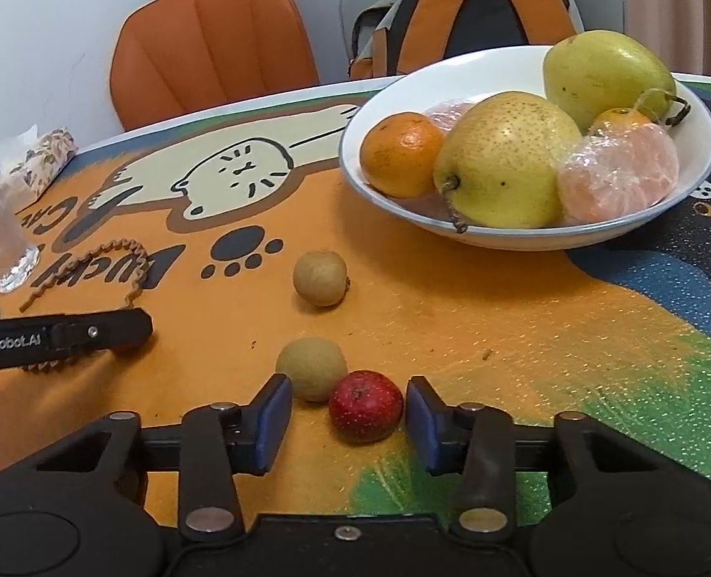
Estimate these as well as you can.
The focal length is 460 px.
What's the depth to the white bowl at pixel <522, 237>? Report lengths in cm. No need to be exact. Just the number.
16
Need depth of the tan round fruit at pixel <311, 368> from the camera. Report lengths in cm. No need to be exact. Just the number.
17
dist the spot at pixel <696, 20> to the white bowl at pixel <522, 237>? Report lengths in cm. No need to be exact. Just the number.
140
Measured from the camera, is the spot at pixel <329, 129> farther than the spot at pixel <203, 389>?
yes
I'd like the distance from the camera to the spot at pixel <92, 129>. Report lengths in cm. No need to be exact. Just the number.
87
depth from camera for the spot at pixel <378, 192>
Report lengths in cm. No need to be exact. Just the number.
21
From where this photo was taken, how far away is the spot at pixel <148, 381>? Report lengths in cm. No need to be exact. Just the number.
22
